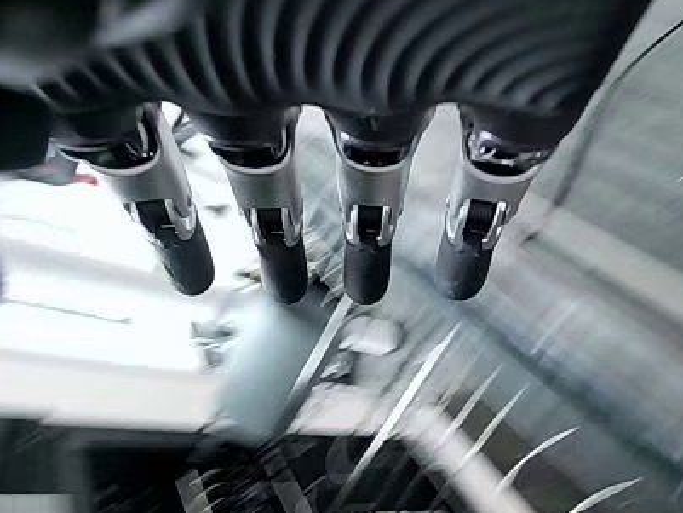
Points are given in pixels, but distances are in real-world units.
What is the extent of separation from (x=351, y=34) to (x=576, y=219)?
85.7cm

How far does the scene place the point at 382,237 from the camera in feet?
0.499

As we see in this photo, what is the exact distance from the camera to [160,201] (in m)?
0.129

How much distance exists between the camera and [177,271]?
0.152 meters

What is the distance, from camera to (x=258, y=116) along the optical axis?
98 mm

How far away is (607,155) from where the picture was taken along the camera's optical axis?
2.664 ft

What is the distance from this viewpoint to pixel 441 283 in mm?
150

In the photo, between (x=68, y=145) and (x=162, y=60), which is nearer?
(x=162, y=60)

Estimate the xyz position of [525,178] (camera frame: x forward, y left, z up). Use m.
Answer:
(0.118, -0.039, 0.016)

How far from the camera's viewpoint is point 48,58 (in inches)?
2.18

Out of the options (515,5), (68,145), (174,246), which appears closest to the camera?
(515,5)

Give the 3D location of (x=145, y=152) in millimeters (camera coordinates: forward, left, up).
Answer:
(112, 39, 20)

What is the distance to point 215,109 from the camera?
67mm

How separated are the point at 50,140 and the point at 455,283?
4.04 inches

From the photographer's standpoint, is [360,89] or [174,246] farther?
[174,246]

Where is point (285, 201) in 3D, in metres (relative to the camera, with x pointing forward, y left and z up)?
(0.144, 0.015, 0.014)

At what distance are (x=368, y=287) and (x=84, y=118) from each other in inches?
3.96

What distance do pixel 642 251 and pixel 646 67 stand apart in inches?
10.26

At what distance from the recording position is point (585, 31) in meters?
0.056

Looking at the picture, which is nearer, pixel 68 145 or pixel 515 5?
pixel 515 5

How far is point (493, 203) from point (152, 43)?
8.6 centimetres

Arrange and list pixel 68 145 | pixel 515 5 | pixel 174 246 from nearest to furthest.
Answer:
pixel 515 5 < pixel 68 145 < pixel 174 246

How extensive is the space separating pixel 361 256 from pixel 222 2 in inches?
4.19
